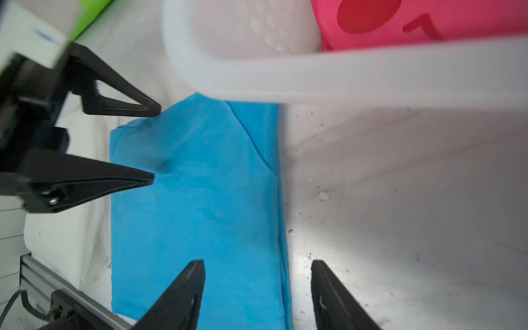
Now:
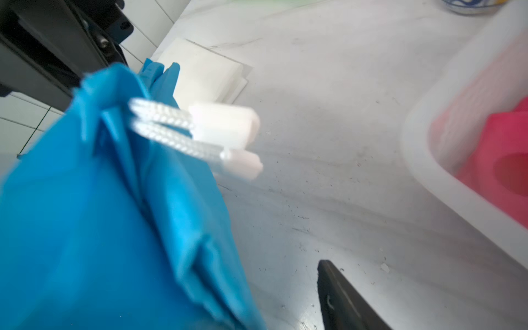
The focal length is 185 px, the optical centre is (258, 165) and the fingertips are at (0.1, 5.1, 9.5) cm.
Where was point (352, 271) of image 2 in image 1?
[300, 225]
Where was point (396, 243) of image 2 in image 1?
[318, 162]
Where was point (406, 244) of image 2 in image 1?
[326, 156]
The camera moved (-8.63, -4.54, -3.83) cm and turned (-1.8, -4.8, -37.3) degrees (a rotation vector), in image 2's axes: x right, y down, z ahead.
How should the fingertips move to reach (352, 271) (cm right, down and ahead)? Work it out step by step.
Match in image 1: (300, 225)
Lens distortion: small
With the camera's turn undone = (300, 225) rotated by (1.8, 4.8, 37.3) degrees = (271, 238)
Disparity in x = 271 - 352 = -81 px
Pixels from centre = 271 - 258 = 13 px
Depth = (focal length × move right - pixels from centre × move ahead) / disparity = (185 × (-8.63) - 13 × (-3.83)) / (-81) = (-1596.55 - (-49.79)) / (-81) = -1546.76 / (-81) = 19.1 cm
Right of the camera ≈ 9.8 cm
Down from the camera ≈ 10.2 cm
From the fingertips = (right, down, depth) - fingertips = (9.8, 10.2, 19.1) - (0.1, 5.1, 9.5) = (9.7, 5.1, 9.6) cm
Between the fingers? no
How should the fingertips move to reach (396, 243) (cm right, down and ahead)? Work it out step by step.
Match in image 1: (318, 162)
Lens distortion: small
With the camera's turn undone = (318, 162) rotated by (1.8, 4.8, 37.3) degrees = (325, 199)
Disparity in x = 325 - 396 = -71 px
Pixels from centre = 325 - 258 = 67 px
Depth = (focal length × move right - pixels from centre × move ahead) / disparity = (185 × (-8.63) - 67 × (-3.83)) / (-71) = (-1596.55 - (-256.61)) / (-71) = -1339.94 / (-71) = 18.9 cm
Right of the camera ≈ 14.2 cm
Down from the camera ≈ 7.5 cm
From the fingertips = (right, down, depth) - fingertips = (14.2, 7.5, 18.9) - (0.1, 5.1, 9.5) = (14.1, 2.4, 9.4) cm
Between the fingers? no
